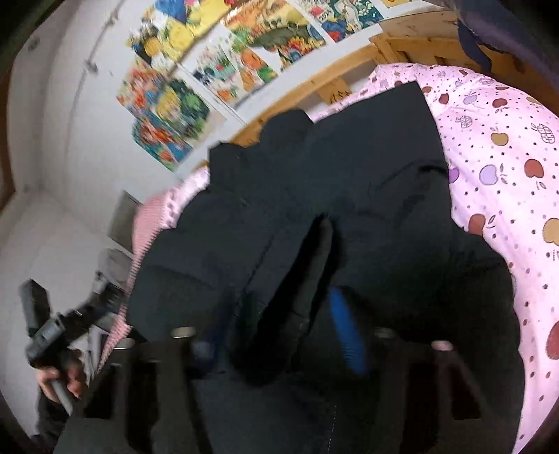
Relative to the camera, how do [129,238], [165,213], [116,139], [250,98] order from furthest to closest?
[129,238] → [116,139] → [250,98] → [165,213]

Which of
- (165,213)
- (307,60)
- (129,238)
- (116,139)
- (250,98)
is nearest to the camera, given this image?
(165,213)

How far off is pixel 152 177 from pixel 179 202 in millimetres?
912

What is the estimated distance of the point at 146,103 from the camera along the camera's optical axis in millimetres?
785

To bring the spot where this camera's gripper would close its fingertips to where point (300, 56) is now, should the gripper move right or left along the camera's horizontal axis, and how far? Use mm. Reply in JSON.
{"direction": "right", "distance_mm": 75}

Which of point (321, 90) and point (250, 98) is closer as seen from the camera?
point (321, 90)

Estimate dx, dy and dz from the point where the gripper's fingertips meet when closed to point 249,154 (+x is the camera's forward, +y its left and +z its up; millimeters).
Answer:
(190, 50, 164)

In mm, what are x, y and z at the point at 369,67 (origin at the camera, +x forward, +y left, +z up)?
(594, -343, 656)

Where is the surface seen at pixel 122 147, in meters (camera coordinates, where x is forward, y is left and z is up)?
(0.986, 0.979, 0.547)

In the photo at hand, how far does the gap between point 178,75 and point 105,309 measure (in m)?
2.22

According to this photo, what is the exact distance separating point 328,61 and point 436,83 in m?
0.70

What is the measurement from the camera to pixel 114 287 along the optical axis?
1.79m

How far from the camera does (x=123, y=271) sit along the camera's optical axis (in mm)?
1860

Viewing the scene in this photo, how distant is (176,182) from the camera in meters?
1.17

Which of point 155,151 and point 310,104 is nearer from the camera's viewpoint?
point 310,104

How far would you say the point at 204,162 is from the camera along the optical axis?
3.417 ft

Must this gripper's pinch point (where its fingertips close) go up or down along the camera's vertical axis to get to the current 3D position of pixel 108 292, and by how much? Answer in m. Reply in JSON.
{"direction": "down", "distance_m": 0.573}

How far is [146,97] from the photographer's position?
29.99 inches

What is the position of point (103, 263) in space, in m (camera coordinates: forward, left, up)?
(1.705, 1.886, -0.293)

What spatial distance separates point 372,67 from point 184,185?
2.645 ft

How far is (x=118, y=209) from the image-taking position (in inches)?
55.65

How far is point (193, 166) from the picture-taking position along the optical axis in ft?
3.55

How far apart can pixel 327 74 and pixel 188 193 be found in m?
0.66

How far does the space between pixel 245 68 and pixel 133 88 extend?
0.61 metres

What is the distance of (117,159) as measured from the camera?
1052mm

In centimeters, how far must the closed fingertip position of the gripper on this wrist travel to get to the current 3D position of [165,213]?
48.7

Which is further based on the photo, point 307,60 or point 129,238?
point 129,238
